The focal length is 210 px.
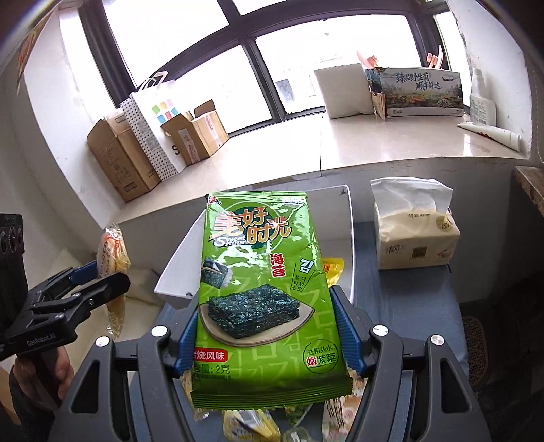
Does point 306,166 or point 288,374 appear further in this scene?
point 306,166

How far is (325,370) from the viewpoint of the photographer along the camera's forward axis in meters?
0.079

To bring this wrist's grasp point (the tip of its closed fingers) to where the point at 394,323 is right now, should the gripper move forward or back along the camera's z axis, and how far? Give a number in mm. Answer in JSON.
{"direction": "forward", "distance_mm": 108}

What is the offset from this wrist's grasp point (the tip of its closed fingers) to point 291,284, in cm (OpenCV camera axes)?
(1.1, -1.1, -2.3)

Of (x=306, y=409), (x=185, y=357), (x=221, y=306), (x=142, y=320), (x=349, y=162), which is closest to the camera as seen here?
(x=185, y=357)

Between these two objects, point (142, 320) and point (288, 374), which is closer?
point (288, 374)

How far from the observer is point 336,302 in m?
0.098

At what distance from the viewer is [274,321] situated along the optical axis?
9.2 centimetres

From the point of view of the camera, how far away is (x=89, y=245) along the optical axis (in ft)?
2.988

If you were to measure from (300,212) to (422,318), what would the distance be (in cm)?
25.2

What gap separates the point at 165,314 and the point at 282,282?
1.371 ft

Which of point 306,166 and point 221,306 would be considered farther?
point 306,166

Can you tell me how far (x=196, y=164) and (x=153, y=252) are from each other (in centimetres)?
37.5

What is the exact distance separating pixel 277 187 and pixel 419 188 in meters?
0.258

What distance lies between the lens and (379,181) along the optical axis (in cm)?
27.0

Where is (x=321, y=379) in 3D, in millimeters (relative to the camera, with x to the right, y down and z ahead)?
(24, 66, 77)

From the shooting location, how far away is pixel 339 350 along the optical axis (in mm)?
84

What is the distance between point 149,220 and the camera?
0.573 metres

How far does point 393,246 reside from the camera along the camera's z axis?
0.261 m

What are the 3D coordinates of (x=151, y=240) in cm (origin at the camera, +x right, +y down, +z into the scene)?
(-40.5, 1.8, 64.8)

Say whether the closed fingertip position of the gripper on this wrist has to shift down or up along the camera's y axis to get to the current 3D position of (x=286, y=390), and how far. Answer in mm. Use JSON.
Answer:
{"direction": "down", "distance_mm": 34}

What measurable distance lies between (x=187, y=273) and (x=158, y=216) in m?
0.285

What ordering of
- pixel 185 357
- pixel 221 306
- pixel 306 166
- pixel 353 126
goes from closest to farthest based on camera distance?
pixel 185 357, pixel 221 306, pixel 306 166, pixel 353 126

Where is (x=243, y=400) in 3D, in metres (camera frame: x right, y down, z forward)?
(-0.011, 0.076, 0.073)

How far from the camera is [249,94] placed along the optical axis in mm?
768

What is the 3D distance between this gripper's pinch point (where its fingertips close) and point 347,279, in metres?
0.229

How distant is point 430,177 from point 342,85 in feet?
1.381
